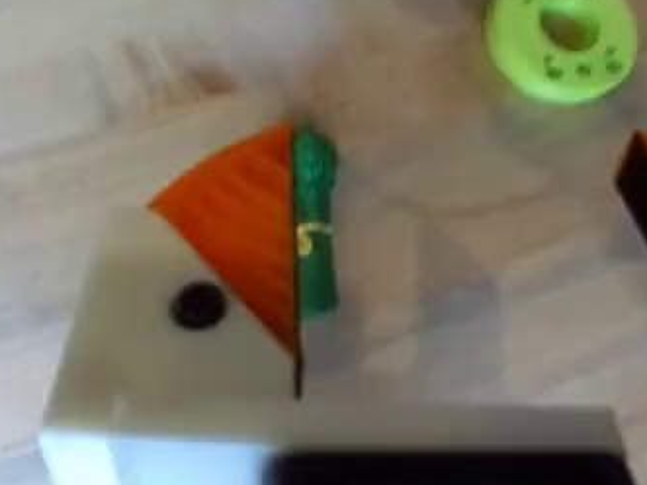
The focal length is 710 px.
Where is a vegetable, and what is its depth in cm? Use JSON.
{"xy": [313, 220], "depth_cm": 35.7}
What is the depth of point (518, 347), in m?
0.378
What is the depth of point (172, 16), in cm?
41.6
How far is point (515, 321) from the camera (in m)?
0.382
